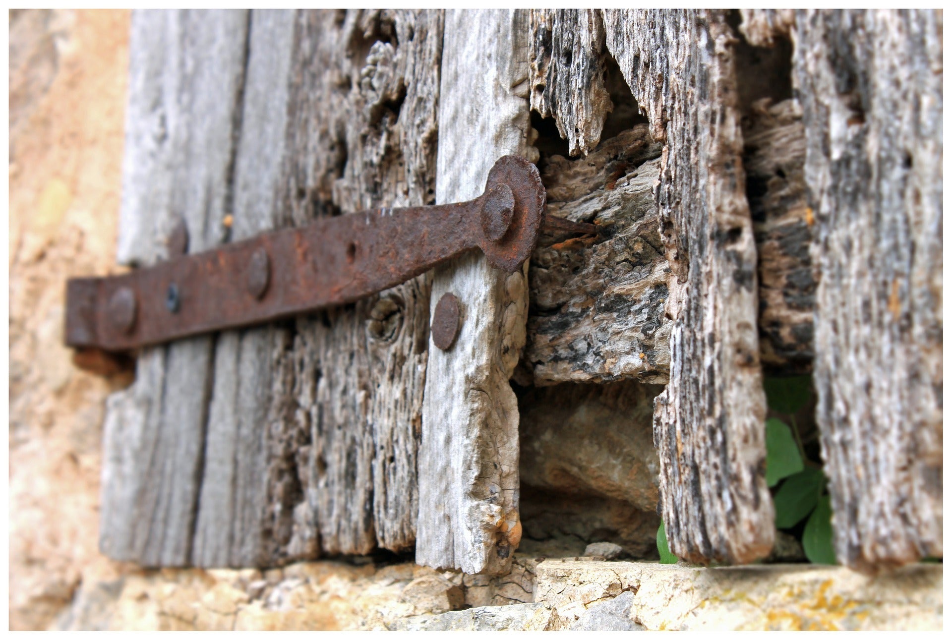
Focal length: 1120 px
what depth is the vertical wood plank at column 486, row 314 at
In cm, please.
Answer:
53.9 centimetres.
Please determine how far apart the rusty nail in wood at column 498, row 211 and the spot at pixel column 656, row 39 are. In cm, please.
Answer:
10.5 centimetres.
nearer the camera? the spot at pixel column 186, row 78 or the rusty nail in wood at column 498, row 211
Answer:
The rusty nail in wood at column 498, row 211.
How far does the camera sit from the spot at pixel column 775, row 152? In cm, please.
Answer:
46.6 centimetres.
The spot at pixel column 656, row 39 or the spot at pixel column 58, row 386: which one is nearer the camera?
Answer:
The spot at pixel column 656, row 39.
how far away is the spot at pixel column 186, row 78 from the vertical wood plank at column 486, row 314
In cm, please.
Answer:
35.6 centimetres.
